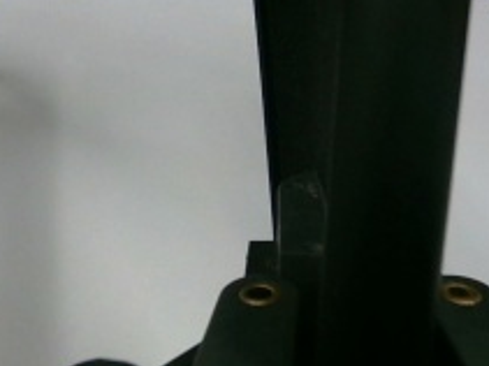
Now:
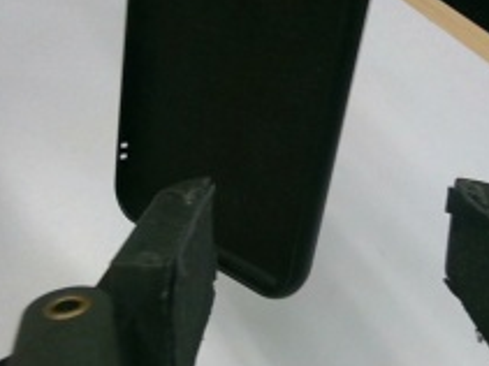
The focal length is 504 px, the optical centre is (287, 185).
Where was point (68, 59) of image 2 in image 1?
[233, 93]
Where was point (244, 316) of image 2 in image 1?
hidden
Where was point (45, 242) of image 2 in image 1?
[201, 259]
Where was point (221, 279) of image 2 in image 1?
hidden
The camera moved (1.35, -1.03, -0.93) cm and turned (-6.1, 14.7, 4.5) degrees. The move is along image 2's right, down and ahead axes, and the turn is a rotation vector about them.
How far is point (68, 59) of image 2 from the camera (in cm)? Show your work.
Same point in image 1: (233, 93)
Lens distortion: small
With the camera's turn undone = (233, 93) rotated by (6.1, -14.7, -4.5) degrees = (82, 38)
Parallax in y = 38 − 59 = -21 px
Pixels from centre = 38 − 185 = -147 px
Depth = (focal length × move down − pixels from centre × move ahead) ÷ parallax = (504 × (-1.03) − (-147) × (-0.93)) ÷ (-21) = (-519.12 − 136.71) ÷ (-21) = -655.83 ÷ (-21) = 31.2 cm
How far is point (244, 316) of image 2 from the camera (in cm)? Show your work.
Same point in image 1: hidden, so can't triangulate
Depth by eye ≈ 21.7 cm
